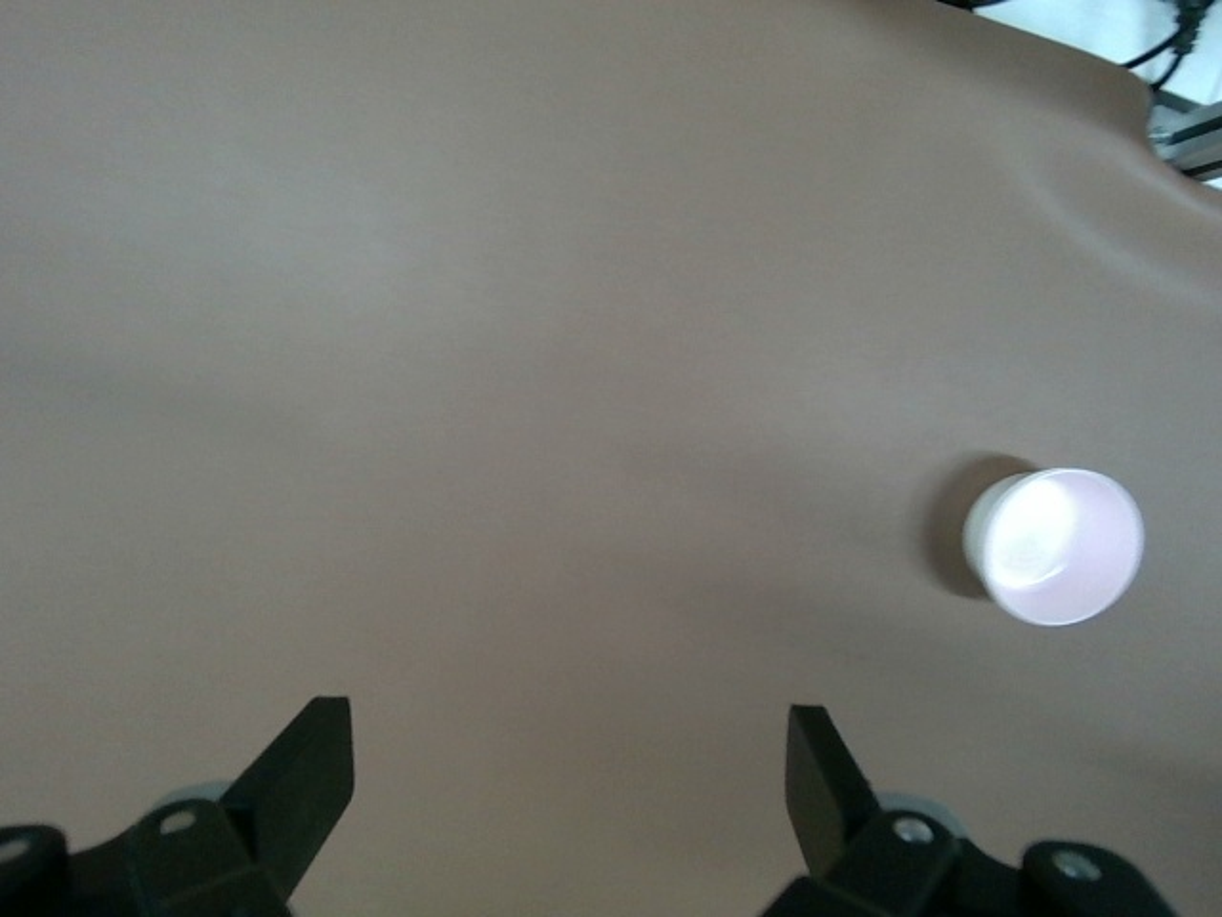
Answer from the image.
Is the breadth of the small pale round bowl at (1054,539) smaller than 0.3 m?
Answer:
Yes.
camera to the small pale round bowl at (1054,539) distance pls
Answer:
Roughly 57.8 cm.
